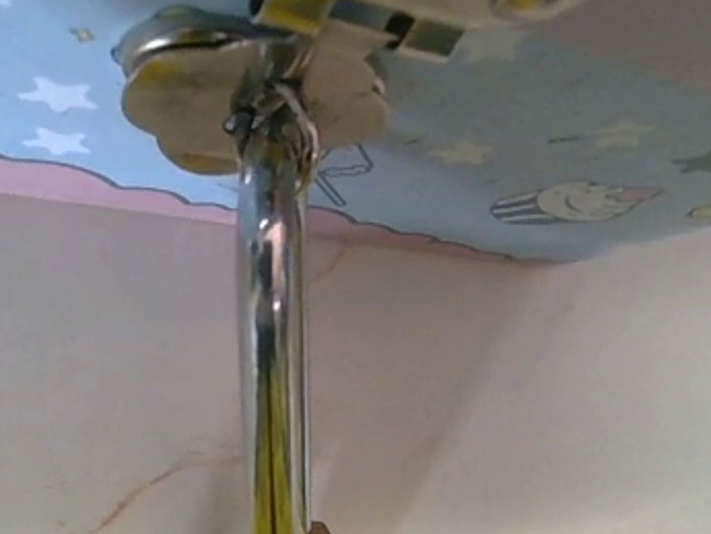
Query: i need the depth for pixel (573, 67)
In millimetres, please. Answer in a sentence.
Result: Pixel (573, 67) has a depth from the camera of 64 millimetres.
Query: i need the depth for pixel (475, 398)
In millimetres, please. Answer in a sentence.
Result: Pixel (475, 398) has a depth from the camera of 127 millimetres.
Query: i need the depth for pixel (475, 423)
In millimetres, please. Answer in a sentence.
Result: Pixel (475, 423) has a depth from the camera of 126 millimetres.
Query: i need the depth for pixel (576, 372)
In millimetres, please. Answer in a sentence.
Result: Pixel (576, 372) has a depth from the camera of 139 millimetres.
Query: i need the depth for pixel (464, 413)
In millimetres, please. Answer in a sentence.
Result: Pixel (464, 413) has a depth from the camera of 125 millimetres.
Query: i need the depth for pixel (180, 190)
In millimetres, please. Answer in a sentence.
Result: Pixel (180, 190) has a depth from the camera of 95 millimetres.
